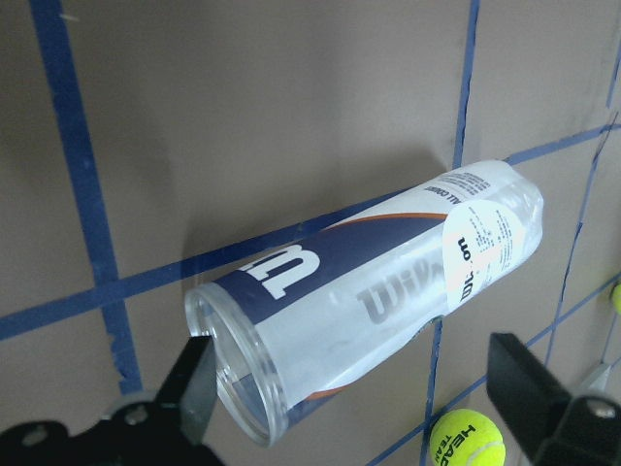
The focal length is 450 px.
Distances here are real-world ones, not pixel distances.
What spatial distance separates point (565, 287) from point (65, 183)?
0.54 metres

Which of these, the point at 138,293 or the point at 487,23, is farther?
the point at 487,23

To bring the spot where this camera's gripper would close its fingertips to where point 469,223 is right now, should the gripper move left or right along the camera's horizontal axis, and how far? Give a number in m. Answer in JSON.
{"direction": "right", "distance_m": 0.068}

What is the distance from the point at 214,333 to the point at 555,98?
342 mm

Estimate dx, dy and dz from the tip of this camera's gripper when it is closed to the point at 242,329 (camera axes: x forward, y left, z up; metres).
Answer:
(0.015, 0.041, 0.001)

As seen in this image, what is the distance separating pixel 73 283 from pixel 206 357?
3.34 inches

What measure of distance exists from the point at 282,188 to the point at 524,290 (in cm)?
33.6

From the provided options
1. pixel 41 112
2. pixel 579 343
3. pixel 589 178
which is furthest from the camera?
pixel 579 343

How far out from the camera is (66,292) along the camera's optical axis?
7.18 inches

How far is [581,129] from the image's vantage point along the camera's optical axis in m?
0.43

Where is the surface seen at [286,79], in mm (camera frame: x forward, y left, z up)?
(215, 15, 72)

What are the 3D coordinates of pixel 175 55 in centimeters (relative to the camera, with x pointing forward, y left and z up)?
(18.0, 5.7, 7.0)

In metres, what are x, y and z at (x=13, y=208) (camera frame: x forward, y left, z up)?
(0.162, 0.109, 0.008)

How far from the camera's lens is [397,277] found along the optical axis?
8.23 inches

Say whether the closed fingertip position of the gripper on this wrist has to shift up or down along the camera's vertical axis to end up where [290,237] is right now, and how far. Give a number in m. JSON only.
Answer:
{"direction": "up", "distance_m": 0.035}

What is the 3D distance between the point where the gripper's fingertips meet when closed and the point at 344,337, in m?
0.03

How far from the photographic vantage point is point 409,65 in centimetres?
26.3

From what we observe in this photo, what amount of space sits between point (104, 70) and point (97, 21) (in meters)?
0.02

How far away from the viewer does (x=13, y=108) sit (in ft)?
0.50

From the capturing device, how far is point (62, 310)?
18.4 cm

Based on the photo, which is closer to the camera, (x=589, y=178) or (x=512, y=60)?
(x=512, y=60)

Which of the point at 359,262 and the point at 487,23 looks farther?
the point at 487,23

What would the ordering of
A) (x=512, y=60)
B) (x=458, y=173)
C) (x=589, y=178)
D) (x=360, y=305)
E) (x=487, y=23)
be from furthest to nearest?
(x=589, y=178) → (x=512, y=60) → (x=487, y=23) → (x=458, y=173) → (x=360, y=305)

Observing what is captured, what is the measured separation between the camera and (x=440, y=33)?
0.883 ft

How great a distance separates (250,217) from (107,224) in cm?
6.8

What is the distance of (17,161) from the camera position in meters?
0.16

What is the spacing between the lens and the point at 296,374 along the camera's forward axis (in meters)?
0.18
